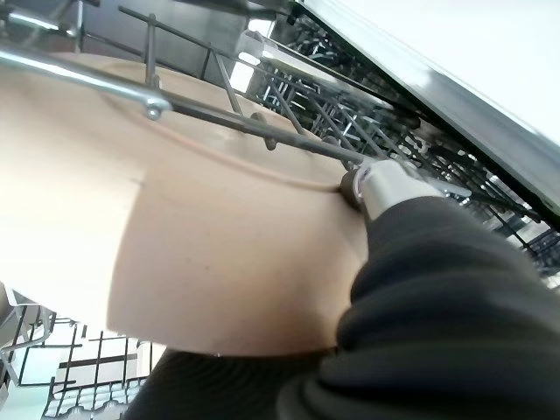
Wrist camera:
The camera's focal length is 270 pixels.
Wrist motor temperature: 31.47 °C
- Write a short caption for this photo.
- Plate beside metal wire racks
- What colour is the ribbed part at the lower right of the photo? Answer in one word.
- Black
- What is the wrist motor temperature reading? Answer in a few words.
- 31.47 °C
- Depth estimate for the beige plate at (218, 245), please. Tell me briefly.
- About 77 millimeters from the camera.
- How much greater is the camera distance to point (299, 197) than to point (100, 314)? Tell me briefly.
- Roughly 23 millimeters farther from the camera.
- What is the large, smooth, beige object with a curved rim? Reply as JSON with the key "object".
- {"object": "plate"}
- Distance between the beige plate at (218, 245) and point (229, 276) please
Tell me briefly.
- They're about 9 millimeters apart.
